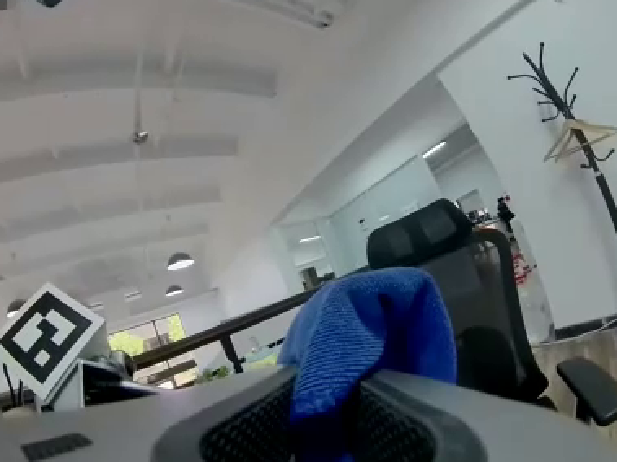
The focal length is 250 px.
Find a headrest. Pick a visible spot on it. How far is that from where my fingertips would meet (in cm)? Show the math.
Where the fingertips would meet: pixel (307, 360), depth: about 10.7 cm
Headrest: pixel (437, 230), depth: about 77.7 cm
Ahead = object depth - fingertip depth = 77.7 - 10.7 = 67.0 cm
Right of the fingertips: about 38.9 cm
Down from the fingertips: about -10.3 cm
Straight-line distance = sqrt(ahead^2 + right^2 + down^2) = sqrt(67.0^2 + 38.9^2 + (-10.3)^2) = 78.2 cm
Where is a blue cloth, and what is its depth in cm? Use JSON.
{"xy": [354, 342], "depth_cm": 9.5}
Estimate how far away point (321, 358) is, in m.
0.09
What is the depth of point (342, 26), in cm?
199.8
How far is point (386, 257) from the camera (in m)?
0.84
